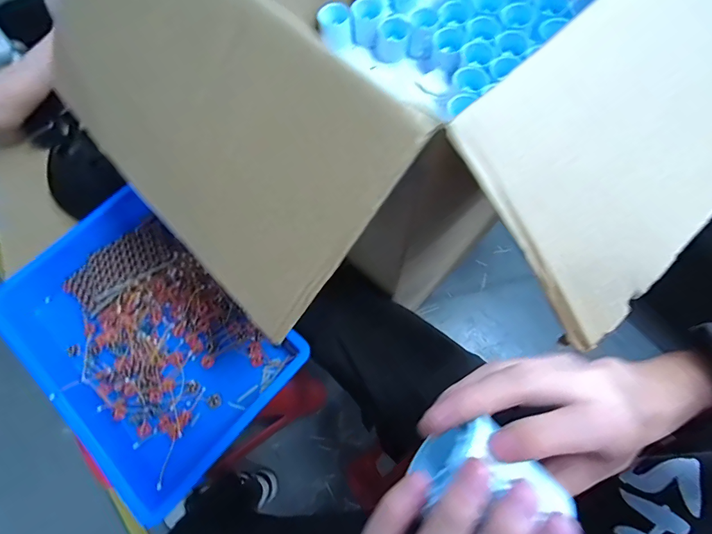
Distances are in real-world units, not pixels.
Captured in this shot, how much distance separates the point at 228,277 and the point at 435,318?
2.758ft

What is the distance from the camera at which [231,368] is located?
1.975 feet

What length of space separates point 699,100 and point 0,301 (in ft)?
3.79

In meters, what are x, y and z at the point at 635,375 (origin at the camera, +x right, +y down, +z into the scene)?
(0.191, 0.074, 0.265)

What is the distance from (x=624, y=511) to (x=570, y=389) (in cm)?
16.5

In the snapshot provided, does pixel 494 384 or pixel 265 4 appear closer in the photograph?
pixel 494 384

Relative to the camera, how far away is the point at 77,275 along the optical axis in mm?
631

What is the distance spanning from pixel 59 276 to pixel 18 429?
30.78 inches

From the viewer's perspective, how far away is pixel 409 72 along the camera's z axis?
24.75 inches

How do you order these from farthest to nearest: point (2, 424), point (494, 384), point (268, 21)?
point (2, 424) > point (268, 21) > point (494, 384)

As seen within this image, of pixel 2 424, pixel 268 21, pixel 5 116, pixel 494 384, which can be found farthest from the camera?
pixel 2 424

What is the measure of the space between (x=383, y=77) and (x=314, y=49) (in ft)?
1.41

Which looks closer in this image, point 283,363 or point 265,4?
point 265,4

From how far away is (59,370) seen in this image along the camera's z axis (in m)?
0.56

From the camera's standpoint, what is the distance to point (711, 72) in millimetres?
571

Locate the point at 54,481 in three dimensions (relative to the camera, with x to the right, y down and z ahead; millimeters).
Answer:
(-891, 630, 1125)

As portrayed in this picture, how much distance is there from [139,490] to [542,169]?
586mm

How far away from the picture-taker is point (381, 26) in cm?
61.0

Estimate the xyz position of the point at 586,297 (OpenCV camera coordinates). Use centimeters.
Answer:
(16.8, 2.1, 27.9)

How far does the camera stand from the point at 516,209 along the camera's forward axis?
0.793 ft

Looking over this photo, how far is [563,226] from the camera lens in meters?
0.26

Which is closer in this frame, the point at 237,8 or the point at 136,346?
the point at 237,8

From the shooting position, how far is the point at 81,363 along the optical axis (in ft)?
2.00
